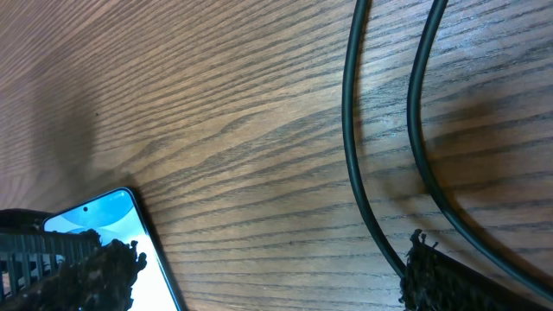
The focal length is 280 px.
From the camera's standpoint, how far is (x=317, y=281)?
0.501 ft

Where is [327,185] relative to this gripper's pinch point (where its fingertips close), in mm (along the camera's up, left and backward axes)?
(19, -27, -45)

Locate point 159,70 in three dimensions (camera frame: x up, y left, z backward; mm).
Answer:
(54, 73, -179)

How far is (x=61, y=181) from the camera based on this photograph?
0.879 feet

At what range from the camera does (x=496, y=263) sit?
10.9 centimetres

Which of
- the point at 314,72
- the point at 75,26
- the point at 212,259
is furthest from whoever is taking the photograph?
the point at 75,26

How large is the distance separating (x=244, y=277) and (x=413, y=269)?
0.115m

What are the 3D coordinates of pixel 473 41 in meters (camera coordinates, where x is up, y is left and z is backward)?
(0.041, -0.073, -0.102)

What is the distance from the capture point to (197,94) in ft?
0.550

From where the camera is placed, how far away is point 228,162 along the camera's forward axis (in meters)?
0.166

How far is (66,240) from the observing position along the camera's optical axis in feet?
0.465

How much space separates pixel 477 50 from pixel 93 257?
0.468 feet

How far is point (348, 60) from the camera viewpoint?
11.9cm

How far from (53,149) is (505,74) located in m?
0.337

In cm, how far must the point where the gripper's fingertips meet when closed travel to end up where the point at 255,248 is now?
7.8

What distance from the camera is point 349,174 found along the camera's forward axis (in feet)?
0.404

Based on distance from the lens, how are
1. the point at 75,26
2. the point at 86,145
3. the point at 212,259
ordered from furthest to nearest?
1. the point at 86,145
2. the point at 75,26
3. the point at 212,259

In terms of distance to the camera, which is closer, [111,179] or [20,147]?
[111,179]

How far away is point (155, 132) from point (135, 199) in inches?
2.28

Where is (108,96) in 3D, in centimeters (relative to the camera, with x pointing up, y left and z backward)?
(4.3, 12.4, -20.9)

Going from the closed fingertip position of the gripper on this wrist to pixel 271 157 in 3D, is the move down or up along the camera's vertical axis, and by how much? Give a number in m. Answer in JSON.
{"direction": "up", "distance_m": 0.033}

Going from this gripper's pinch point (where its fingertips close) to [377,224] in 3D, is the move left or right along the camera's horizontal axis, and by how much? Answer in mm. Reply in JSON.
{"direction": "right", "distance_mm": 45}

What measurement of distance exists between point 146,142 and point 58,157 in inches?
5.19

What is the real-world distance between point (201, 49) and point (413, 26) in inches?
4.30

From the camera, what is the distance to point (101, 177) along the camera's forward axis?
0.234 metres

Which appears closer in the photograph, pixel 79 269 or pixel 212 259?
pixel 79 269

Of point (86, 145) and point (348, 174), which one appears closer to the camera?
point (348, 174)
